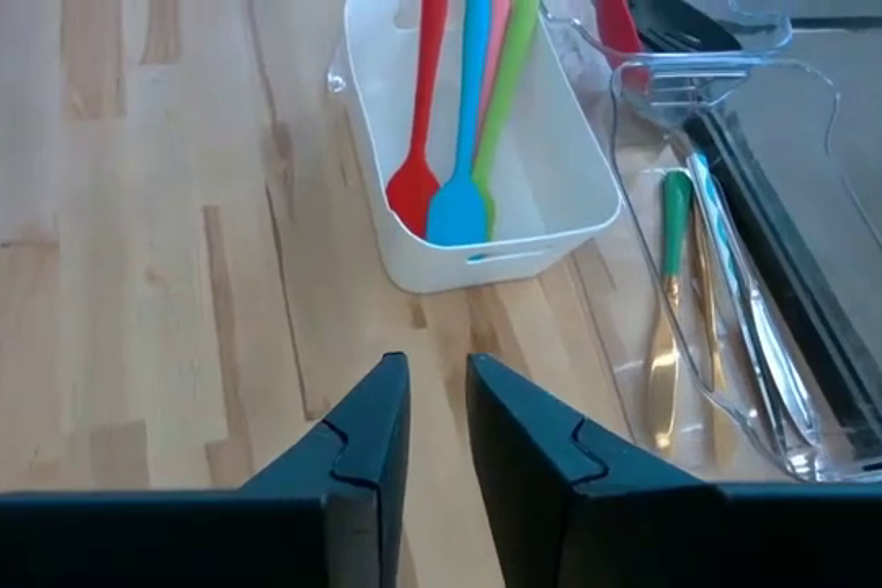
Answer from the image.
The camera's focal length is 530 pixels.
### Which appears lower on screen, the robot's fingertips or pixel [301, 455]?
pixel [301, 455]

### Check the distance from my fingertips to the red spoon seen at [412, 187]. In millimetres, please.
around 258 mm

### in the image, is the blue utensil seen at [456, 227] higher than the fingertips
yes

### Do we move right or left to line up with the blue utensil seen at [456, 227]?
right

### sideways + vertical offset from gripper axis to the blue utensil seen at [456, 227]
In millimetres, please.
right 27 mm and down 29 mm

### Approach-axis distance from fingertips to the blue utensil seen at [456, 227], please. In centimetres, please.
around 24.5 cm

